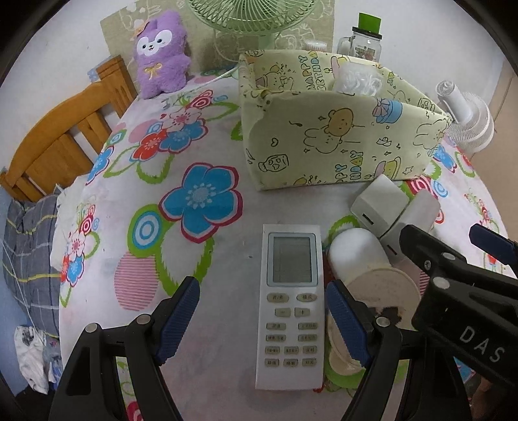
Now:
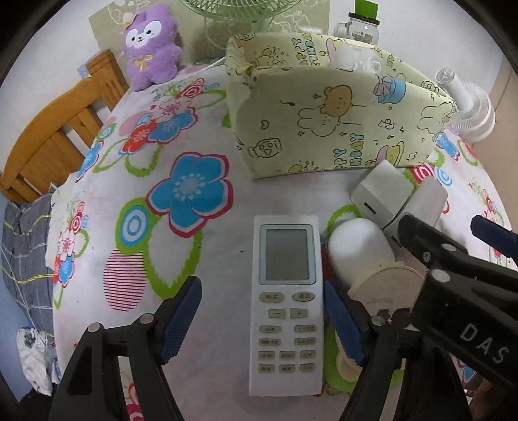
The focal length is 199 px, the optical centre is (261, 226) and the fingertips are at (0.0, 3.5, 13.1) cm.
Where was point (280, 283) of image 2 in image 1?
[285, 285]
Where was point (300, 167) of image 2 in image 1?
[304, 180]
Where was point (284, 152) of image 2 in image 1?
[290, 167]
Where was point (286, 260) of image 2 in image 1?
[291, 265]
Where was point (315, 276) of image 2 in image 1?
[317, 279]
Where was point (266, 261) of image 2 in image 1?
[273, 265]
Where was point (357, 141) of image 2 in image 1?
[357, 157]
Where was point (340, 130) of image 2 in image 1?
[341, 147]
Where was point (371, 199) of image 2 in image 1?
[369, 210]
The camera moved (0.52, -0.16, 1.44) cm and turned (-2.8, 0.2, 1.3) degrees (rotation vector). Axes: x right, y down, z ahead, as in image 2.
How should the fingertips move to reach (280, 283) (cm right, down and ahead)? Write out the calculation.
Match in image 1: (285, 285)
Lens distortion: small
Corrected for the turn = (285, 285) rotated by (2.8, -0.2, -1.3) degrees = (285, 274)
Shift in y = 274 − 283 = -9 px, too small to triangulate
Estimated depth ≈ 11.6 cm
Right of the camera = (x − centre x) × depth ÷ focal length = (280 − 261) × 11.6 ÷ 199 = 1.1 cm
Down from the camera = (y − centre y) × depth ÷ focal length = (283 − 226) × 11.6 ÷ 199 = 3.3 cm
From the fingertips = (right, down, depth) − fingertips = (1.1, 3.3, 11.6) − (0.0, 3.5, 13.1) = (1.1, -0.2, -1.5) cm
Would the fingertips close on that exact spot? yes
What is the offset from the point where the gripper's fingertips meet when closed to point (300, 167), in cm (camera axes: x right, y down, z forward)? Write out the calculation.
Match in image 1: (304, 180)
Lens distortion: small
Corrected for the turn = (304, 180) rotated by (2.8, -0.2, -1.3) degrees = (303, 169)
Shift in x = 303 − 300 = 3 px, too small to triangulate
Estimated depth ≈ 15.7 cm
Right of the camera ≈ 3.2 cm
Down from the camera ≈ -4.9 cm
From the fingertips = (right, down, depth) − fingertips = (3.2, -4.9, 15.7) − (0.0, 3.5, 13.1) = (3.2, -8.4, 2.6) cm
Would the fingertips close on that exact spot? no
